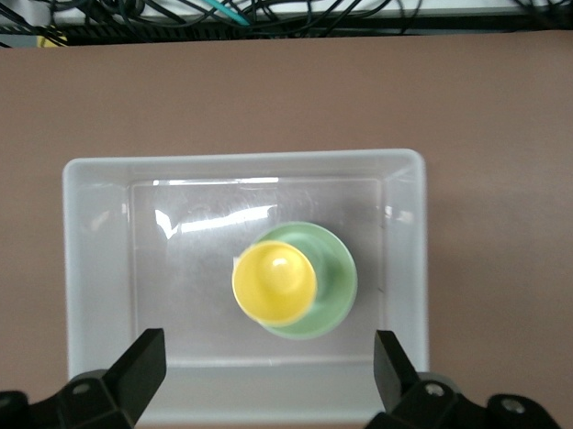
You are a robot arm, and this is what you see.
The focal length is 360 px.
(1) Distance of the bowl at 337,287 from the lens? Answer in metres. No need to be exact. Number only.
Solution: 0.37
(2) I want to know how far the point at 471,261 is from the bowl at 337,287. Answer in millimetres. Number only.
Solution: 166
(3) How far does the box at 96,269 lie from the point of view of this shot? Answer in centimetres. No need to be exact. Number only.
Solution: 36
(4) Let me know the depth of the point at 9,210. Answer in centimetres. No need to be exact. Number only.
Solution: 42
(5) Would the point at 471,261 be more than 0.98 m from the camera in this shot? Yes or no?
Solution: no
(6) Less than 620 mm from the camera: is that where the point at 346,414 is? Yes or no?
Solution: yes
